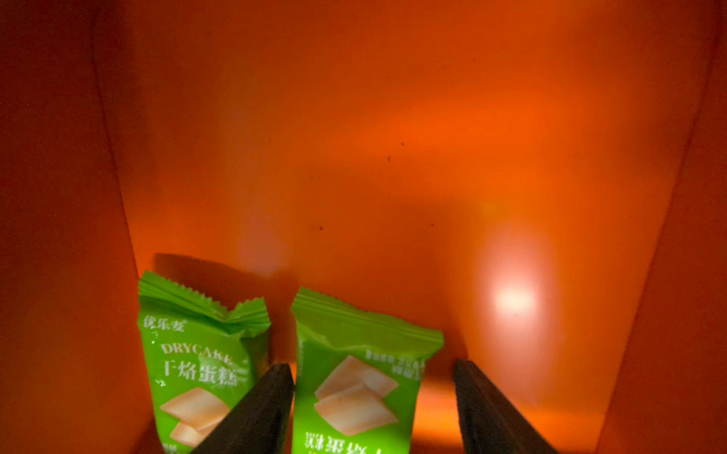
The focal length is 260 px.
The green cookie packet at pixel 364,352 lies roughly 0.019 m from the fingertips.
